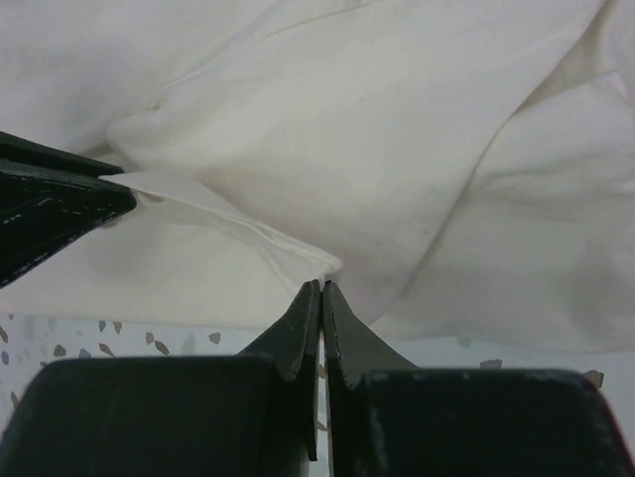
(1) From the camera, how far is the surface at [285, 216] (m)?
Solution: 0.203 meters from the camera.
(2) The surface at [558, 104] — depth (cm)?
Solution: It's 12.8 centimeters away.
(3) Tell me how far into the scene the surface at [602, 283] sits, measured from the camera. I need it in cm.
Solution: Roughly 15.6 centimeters from the viewpoint.
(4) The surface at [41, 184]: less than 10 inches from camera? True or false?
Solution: True
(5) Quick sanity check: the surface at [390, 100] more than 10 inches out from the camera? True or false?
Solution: False
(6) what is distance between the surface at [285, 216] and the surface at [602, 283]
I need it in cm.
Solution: My estimate is 14.4 centimeters.
